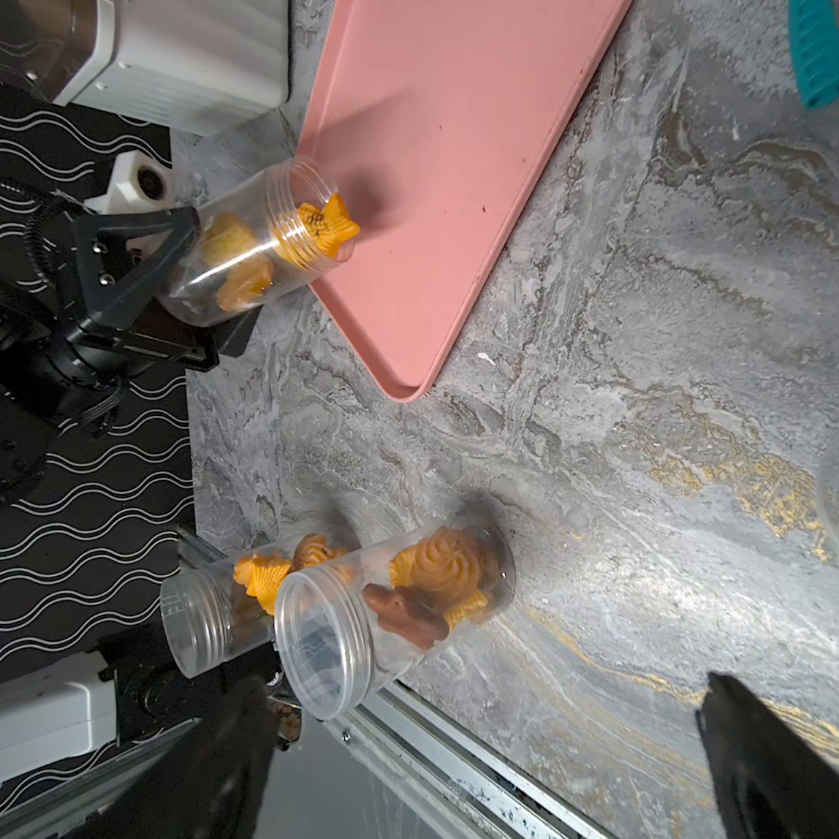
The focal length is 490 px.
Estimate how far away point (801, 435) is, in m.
0.194
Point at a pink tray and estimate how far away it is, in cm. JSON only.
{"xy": [452, 83], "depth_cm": 29.0}
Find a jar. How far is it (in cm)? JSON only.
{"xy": [374, 610], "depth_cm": 23.1}
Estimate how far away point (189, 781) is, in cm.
7.0
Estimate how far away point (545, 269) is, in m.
0.264
